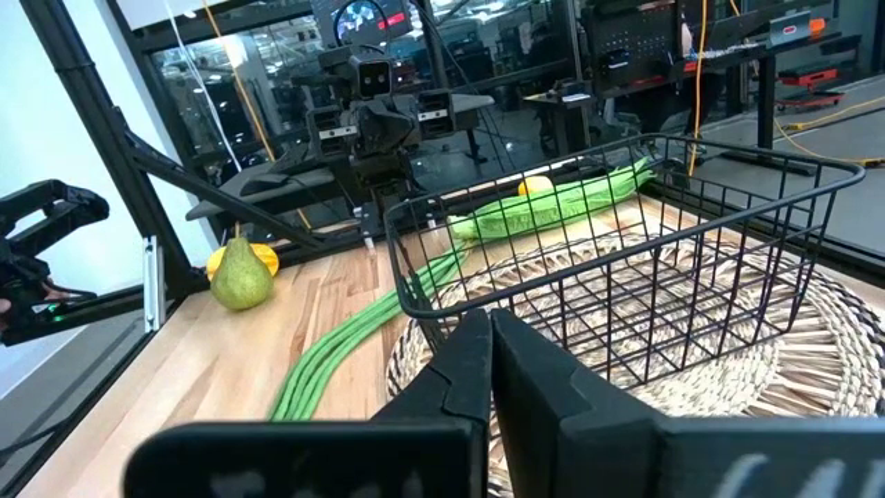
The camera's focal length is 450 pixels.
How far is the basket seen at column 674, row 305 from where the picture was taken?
Estimated at 38.5 centimetres.

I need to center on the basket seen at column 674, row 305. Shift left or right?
Right!

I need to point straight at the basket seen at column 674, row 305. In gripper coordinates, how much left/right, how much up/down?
You'd move 18.1 centimetres right and 12.6 centimetres down.

